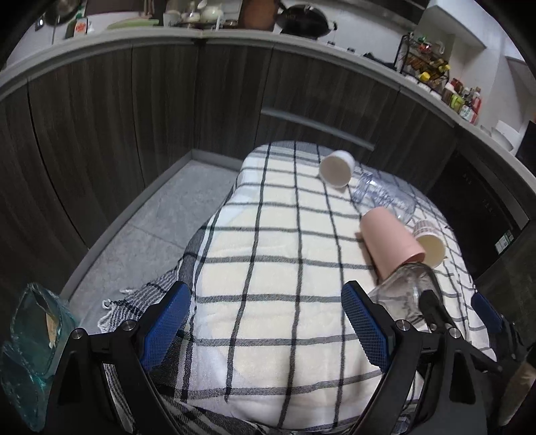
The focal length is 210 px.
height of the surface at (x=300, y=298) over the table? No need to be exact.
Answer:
0 millimetres.
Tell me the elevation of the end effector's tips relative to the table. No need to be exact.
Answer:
93 millimetres.
